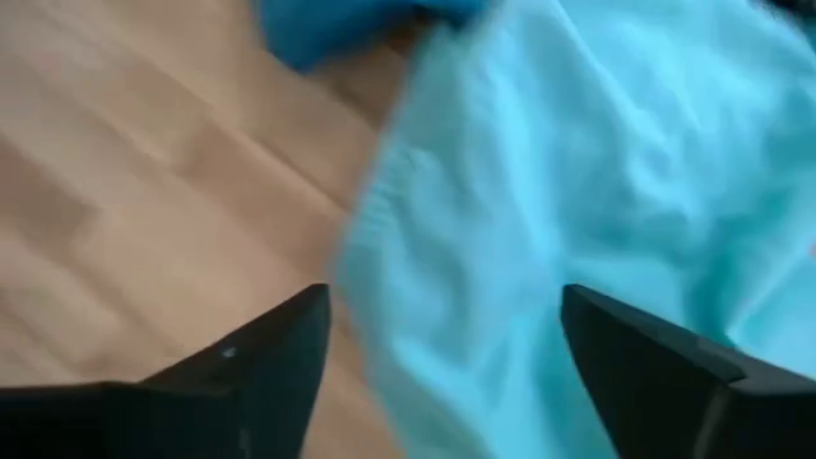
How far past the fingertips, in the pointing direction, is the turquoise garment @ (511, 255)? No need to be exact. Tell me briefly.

Approximately 6 cm.

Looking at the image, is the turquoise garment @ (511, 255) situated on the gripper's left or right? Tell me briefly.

Right, no doubt.

